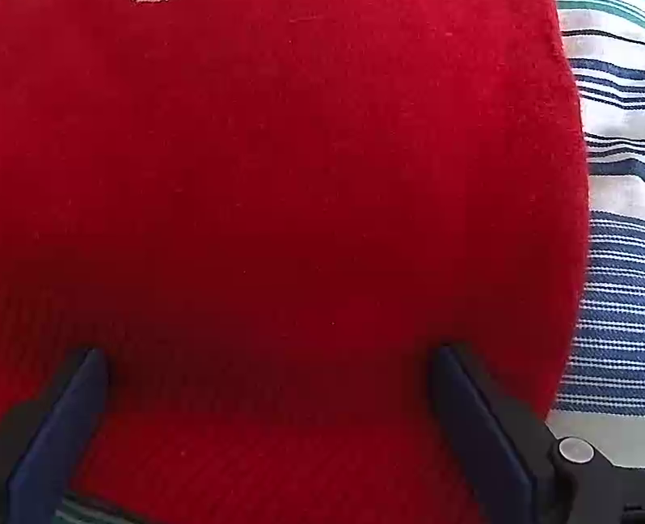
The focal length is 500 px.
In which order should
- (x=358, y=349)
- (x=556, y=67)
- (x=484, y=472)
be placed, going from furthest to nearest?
(x=556, y=67)
(x=358, y=349)
(x=484, y=472)

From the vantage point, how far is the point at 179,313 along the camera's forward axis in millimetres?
112

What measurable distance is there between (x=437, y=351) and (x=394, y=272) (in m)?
0.021

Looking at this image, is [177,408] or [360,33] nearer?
[177,408]

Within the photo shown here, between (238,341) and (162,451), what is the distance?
30 millimetres

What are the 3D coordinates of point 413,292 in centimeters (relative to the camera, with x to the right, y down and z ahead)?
(2.1, 0.7, 11.4)

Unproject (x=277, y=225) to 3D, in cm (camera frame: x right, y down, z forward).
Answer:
(-1.1, -0.9, 11.9)

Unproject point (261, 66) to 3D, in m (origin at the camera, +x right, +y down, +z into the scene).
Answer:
(-0.018, -0.058, 0.141)

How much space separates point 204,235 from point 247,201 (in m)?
0.014

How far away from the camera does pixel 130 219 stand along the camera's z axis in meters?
0.120

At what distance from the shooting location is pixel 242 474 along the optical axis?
9.9 centimetres

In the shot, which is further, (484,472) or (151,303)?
(151,303)

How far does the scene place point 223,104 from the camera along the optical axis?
0.444 feet

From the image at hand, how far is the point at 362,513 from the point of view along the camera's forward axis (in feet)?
0.312

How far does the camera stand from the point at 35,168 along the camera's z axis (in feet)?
0.416

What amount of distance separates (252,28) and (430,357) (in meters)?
0.114

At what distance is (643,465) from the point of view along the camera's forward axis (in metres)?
0.098

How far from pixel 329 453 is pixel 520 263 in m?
0.063

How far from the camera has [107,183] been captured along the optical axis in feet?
0.408

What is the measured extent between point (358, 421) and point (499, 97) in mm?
100

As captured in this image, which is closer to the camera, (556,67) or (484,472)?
(484,472)

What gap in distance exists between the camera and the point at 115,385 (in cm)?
10.7

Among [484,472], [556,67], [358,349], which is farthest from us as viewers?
[556,67]
